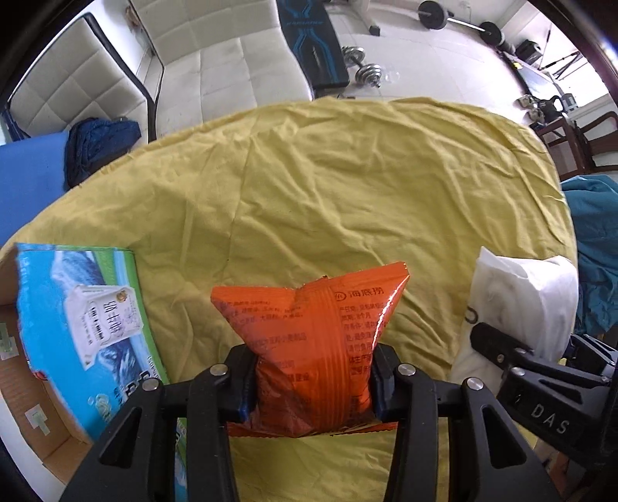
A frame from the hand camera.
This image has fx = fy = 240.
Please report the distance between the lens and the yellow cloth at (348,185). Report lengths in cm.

The camera is 15.4 cm from the yellow cloth at (348,185).

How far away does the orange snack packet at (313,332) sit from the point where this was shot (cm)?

Depth: 8.0 cm.

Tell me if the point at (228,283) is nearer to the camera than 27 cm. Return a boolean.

true

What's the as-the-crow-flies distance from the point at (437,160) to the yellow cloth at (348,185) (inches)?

Looks like 3.2 in.

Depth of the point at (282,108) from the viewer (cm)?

It's 15.8 cm away.

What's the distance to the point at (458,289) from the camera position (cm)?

I'd say 16.2 cm.

